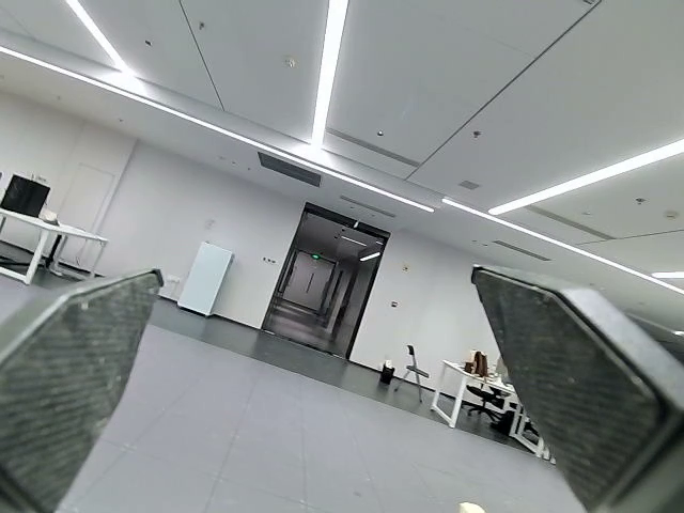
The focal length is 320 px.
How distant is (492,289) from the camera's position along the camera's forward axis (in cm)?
8.5

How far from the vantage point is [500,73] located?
2097mm

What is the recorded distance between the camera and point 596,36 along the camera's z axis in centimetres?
167.3

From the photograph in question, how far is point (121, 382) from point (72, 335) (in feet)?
0.073

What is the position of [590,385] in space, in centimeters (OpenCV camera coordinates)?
(4.5, 2.1, 5.7)

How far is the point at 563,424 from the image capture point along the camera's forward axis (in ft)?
0.207

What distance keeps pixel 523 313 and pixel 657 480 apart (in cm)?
3.3

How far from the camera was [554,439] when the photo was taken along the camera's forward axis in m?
0.066

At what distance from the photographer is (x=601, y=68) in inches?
72.41

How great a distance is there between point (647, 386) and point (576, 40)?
2.440m

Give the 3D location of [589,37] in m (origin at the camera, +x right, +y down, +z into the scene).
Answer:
(1.353, -1.202, 1.691)

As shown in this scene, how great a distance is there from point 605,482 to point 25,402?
0.317 ft

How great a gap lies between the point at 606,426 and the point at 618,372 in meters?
0.010

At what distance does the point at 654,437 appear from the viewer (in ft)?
0.152

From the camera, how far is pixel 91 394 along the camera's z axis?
0.215 feet

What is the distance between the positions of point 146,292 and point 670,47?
2.564 metres

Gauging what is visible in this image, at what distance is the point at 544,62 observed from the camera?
192.2 cm

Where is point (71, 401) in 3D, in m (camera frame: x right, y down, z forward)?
(-0.049, 0.025, 0.060)
